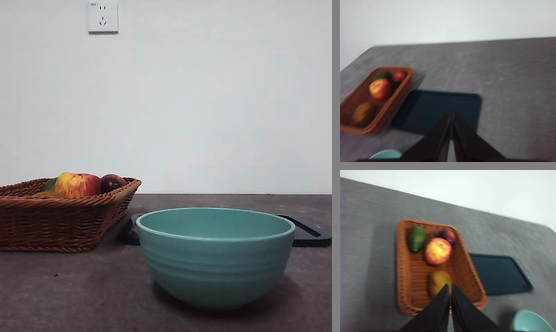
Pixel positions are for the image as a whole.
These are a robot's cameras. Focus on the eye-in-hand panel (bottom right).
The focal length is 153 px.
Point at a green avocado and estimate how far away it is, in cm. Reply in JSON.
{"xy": [416, 238], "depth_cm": 41.0}
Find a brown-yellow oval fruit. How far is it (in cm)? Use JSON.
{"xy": [439, 283], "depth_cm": 34.0}
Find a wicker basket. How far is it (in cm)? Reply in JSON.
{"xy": [404, 281], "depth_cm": 30.7}
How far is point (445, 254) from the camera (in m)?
0.395
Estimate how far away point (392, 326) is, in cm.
29.7
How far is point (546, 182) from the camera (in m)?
0.846
